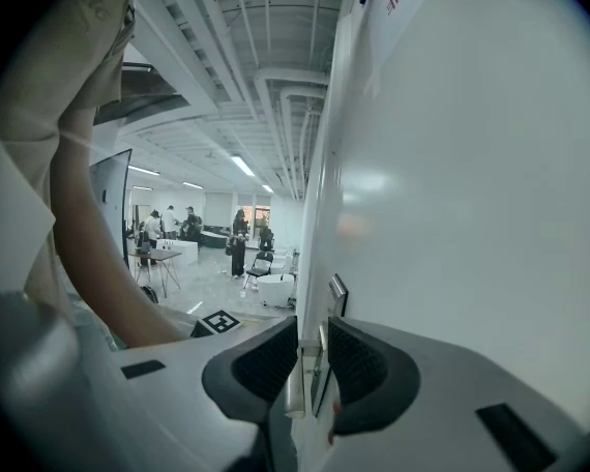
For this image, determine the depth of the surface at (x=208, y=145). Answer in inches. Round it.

97 in

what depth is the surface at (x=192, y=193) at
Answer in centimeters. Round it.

416 cm

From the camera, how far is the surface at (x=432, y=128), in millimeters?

61 mm

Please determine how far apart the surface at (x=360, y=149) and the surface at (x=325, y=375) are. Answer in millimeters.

357 mm

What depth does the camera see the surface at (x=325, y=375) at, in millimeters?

206 mm

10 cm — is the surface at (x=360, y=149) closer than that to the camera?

no

